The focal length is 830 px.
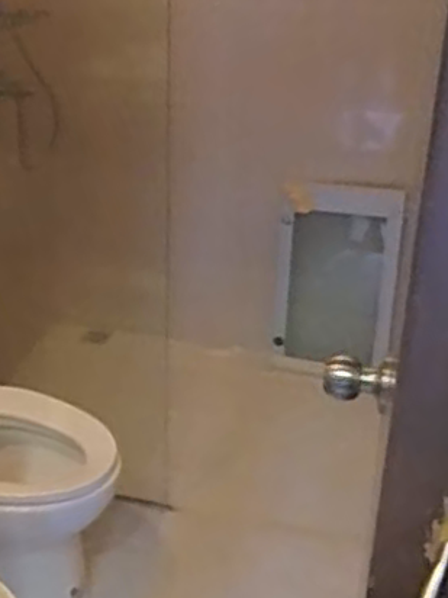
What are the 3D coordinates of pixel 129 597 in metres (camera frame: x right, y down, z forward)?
(-0.217, 0.673, 1.900)

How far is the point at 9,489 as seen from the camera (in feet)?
5.307

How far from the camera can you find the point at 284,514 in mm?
2109

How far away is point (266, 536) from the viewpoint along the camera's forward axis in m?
2.048

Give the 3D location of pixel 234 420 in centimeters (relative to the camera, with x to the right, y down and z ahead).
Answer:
(2.4, 34.9, 245.1)

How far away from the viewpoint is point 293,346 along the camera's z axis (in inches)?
110.93

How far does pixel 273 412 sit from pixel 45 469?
80.5 centimetres

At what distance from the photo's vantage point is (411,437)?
296 millimetres

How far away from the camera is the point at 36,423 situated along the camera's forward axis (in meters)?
1.866

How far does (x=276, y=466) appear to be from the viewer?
7.442 feet

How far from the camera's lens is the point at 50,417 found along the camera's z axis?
186.8 centimetres

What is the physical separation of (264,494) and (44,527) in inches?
28.35

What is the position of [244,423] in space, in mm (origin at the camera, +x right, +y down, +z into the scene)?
(53, 355, 2437)

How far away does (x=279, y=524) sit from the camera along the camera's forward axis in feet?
6.820
